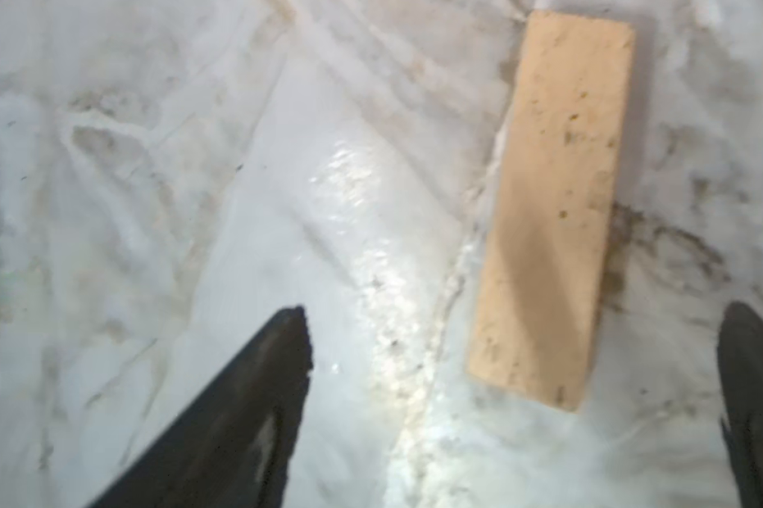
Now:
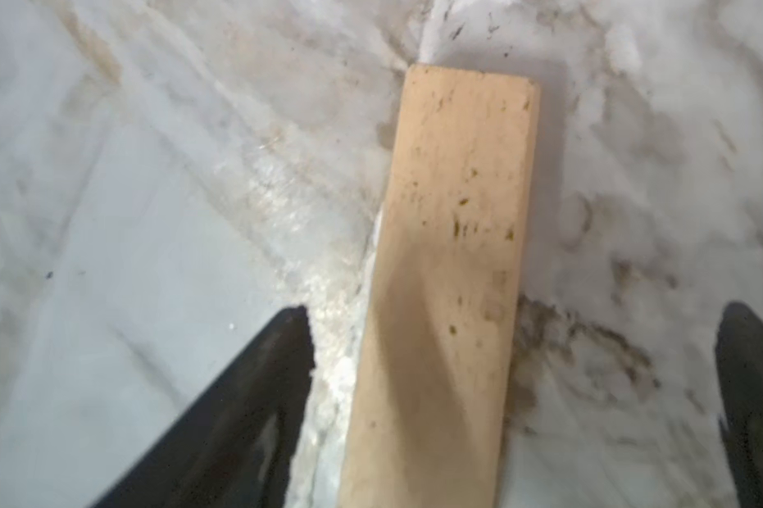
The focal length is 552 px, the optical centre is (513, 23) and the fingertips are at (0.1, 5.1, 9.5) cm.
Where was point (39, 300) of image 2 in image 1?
[231, 186]
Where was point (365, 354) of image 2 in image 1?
[487, 238]
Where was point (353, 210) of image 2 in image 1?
[479, 128]
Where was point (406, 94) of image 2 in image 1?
[528, 34]
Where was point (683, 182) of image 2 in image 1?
[755, 117]
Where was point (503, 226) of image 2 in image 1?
[606, 137]
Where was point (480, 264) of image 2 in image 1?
[586, 164]
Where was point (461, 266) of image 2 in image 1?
[571, 165]
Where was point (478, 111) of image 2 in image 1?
[587, 47]
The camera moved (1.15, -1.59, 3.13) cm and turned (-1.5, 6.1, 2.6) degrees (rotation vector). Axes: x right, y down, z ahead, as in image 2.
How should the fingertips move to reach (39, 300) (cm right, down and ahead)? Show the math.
Match in image 1: (231, 186)
Lens distortion: small
Corrected for the turn = (231, 186) rotated by (1.5, -6.1, -2.6) degrees = (163, 195)
Shift in x = 163 - 39 = 124 px
Pixels from centre = 163 - 513 = -350 px
Depth = (focal length * move right - pixels from centre * move ahead) / shift = (552 * 1.15 - (-350) * 3.13) / 124 = (634.8 - (-1095.5)) / 124 = 1730.3 / 124 = 14.0 cm
Right of the camera: about -12.1 cm
Down from the camera: about 6.6 cm
From the fingertips = (right, down, depth) - fingertips = (-12.1, 6.6, 14.0) - (0.1, 5.1, 9.5) = (-12.2, 1.5, 4.5) cm
Between the fingers? no
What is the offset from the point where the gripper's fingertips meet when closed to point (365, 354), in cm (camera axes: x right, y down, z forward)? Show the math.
Match in image 1: (487, 238)
Lens distortion: small
Corrected for the turn = (487, 238) rotated by (1.5, -6.1, -2.6) degrees = (438, 226)
Shift in y = 226 - 354 = -128 px
Pixels from centre = 226 - 23 = 203 px
Depth = (focal length * move down - pixels from centre * move ahead) / shift = (552 * (-1.59) - 203 * 3.13) / (-128) = (-877.68 - 635.39) / (-128) = -1513.07 / (-128) = 11.8 cm
Right of the camera: about -3.2 cm
Down from the camera: about 6.6 cm
From the fingertips = (right, down, depth) - fingertips = (-3.2, 6.6, 11.8) - (0.1, 5.1, 9.5) = (-3.3, 1.5, 2.3) cm
Between the fingers? no
